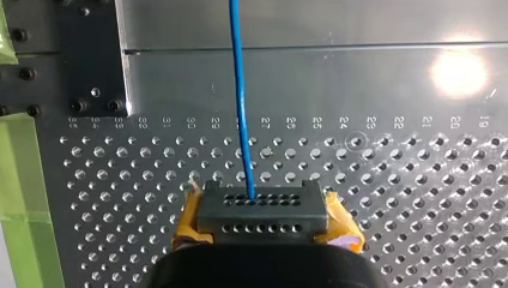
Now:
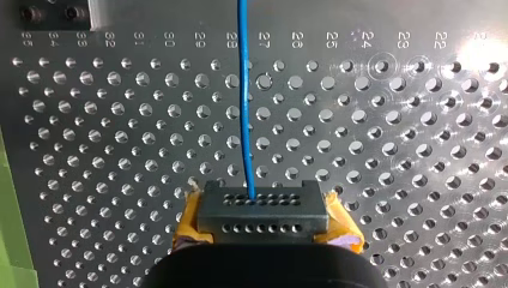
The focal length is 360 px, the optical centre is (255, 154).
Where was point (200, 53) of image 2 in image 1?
[215, 132]
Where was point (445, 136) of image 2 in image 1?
[407, 191]
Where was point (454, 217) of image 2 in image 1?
[419, 253]
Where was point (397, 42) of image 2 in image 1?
[366, 124]
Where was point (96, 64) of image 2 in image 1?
[130, 141]
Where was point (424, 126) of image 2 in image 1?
[391, 185]
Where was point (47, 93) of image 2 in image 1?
[88, 164]
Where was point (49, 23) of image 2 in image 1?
[92, 111]
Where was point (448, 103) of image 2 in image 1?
[408, 167]
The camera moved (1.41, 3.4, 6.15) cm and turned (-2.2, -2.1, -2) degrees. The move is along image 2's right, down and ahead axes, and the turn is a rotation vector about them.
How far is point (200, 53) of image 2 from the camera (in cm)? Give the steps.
In image 1: (215, 132)
Lens distortion: small
Corrected for the turn = (215, 132) rotated by (2.2, 2.1, 2) degrees = (229, 117)
Shift in y = 117 − 53 = 64 px
Pixels from centre = 117 − 154 = -37 px
Depth = (focal length × move down − pixels from centre × move ahead) ÷ shift = (360 × 3.4 − (-37) × 6.15) ÷ 64 = (1224 − (-227.55)) ÷ 64 = 1451.55 ÷ 64 = 22.7 cm
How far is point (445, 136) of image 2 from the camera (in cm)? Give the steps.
In image 1: (407, 191)
Lens distortion: small
Corrected for the turn = (407, 191) rotated by (2.2, 2.1, 2) degrees = (421, 183)
Shift in y = 183 − 136 = 47 px
Pixels from centre = 183 − 154 = 29 px
Depth = (focal length × move down − pixels from centre × move ahead) ÷ shift = (360 × 3.4 − 29 × 6.15) ÷ 47 = (1224 − 178.35) ÷ 47 = 1045.65 ÷ 47 = 22.2 cm
